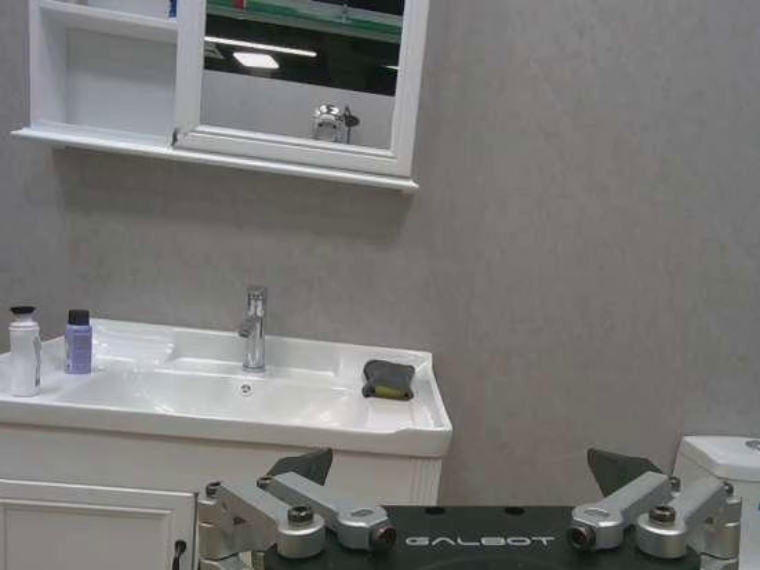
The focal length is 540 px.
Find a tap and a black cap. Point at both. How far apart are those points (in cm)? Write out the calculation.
Tap: pixel (253, 327), depth ≈ 117.6 cm
Black cap: pixel (77, 316), depth ≈ 99.6 cm
Difference across the image ≈ 26.9 cm
Depth difference = 117.6 - 99.6 = 18.0 cm
Distance = √(difference across the image² + depth difference²) = √(26.9² + 18.0²) = 32.4 cm
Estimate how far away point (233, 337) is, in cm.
124.5
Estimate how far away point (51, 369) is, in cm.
102.3
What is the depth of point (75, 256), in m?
1.201
